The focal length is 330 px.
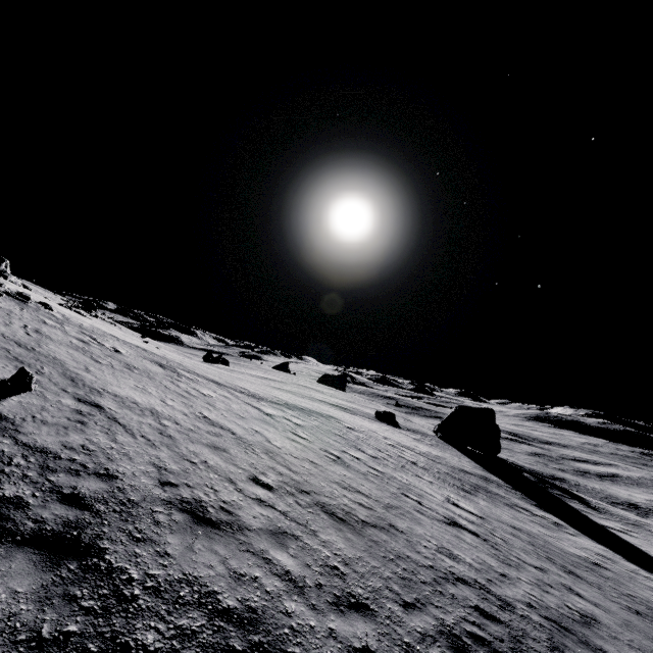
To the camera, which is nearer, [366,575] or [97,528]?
[97,528]

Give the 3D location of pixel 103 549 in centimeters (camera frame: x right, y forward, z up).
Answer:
(-362, 530, -362)

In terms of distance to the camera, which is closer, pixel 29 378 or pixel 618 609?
pixel 29 378

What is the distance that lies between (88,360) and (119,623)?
1269 cm

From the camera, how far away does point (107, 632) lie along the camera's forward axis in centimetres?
414

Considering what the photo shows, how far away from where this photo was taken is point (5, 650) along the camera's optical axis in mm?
3588

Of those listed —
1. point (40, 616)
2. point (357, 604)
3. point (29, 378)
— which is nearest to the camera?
point (40, 616)

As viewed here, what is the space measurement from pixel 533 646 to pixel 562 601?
3994 millimetres

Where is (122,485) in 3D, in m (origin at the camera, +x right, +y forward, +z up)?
(-4.38, 7.02, -3.41)

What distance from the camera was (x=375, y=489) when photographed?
13148mm

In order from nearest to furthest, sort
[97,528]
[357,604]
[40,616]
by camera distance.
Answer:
1. [40,616]
2. [97,528]
3. [357,604]

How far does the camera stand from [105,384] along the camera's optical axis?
1222 centimetres

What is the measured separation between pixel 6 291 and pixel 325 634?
24.0 m

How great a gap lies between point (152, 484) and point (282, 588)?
3.69m

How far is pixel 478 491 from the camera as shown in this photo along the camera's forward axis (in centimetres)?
2114

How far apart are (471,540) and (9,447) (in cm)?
1388

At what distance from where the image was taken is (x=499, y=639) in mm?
7043

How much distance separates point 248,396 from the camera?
73.0 feet

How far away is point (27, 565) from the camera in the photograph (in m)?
4.56

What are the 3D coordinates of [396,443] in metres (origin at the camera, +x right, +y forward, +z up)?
(5.84, 27.30, -9.77)

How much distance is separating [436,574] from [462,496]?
10.8 m

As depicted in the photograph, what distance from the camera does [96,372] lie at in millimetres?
13078

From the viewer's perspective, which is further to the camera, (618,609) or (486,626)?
(618,609)
